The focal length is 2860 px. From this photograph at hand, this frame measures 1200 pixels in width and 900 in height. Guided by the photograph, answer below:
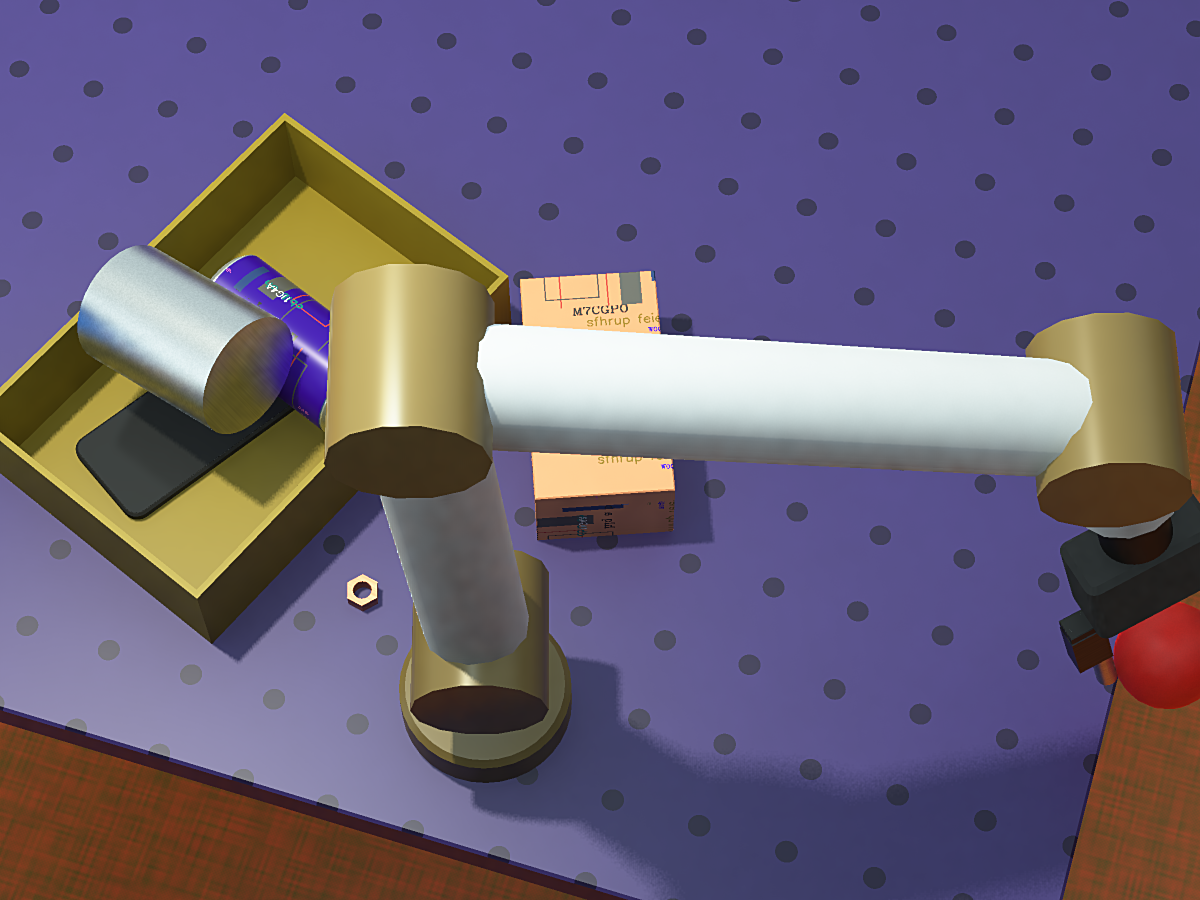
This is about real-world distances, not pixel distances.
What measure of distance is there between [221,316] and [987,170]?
1.850 feet

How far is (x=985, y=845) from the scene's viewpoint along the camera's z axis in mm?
1791

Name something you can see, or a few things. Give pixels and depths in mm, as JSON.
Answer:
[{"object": "mug", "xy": [185, 338], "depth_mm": 1794}]

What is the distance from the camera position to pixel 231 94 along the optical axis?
2.039 m

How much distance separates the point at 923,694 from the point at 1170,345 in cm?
37.1

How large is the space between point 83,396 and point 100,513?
0.144 m

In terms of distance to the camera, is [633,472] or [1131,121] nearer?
[633,472]

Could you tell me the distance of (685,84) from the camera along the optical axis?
2041 millimetres

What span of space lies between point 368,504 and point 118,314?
0.210m

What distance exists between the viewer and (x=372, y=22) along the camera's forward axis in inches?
81.32

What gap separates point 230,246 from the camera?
1.980m

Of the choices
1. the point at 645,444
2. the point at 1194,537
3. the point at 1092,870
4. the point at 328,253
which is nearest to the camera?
the point at 645,444

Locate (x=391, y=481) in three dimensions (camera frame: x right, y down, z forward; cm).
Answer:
(-10.4, 1.6, 143.1)

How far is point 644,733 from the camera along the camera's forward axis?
1.825m

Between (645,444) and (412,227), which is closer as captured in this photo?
(645,444)

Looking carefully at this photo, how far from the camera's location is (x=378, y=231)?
197.5 cm

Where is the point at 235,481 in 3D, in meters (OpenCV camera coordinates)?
(-0.242, 0.021, 1.900)

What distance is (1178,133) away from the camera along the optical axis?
202.2cm
